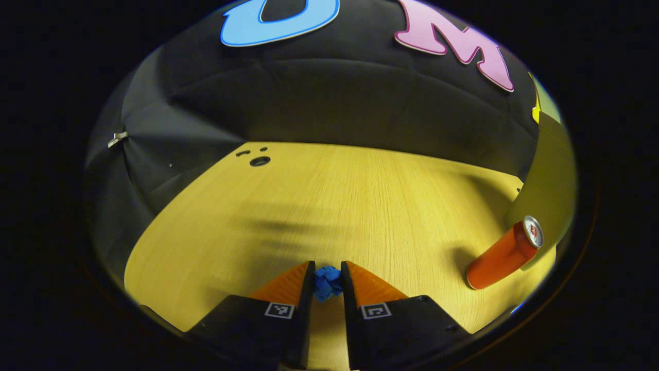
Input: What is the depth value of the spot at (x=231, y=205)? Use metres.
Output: around 0.257 metres
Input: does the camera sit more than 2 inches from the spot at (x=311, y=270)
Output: yes
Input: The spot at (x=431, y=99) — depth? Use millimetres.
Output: around 274 millimetres
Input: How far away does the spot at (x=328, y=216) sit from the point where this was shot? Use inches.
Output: around 9.7 inches
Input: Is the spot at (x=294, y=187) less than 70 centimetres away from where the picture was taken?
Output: yes
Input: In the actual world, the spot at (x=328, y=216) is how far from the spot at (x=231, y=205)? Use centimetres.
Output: around 17.4 centimetres
